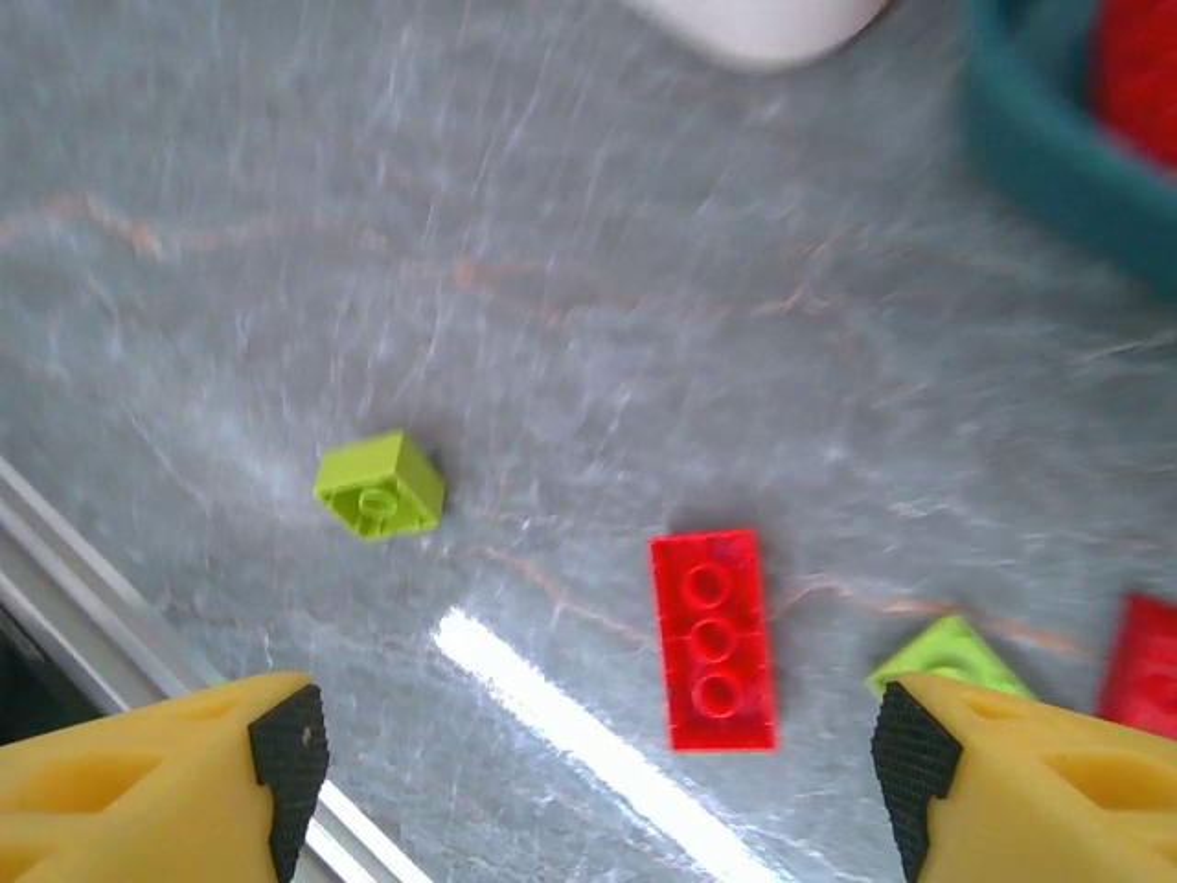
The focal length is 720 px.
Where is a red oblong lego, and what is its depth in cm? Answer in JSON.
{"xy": [712, 637], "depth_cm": 21.5}
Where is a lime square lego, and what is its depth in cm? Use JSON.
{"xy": [381, 486], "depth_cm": 24.4}
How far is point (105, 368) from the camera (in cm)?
31.6
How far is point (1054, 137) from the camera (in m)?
0.162
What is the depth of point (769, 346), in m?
0.239
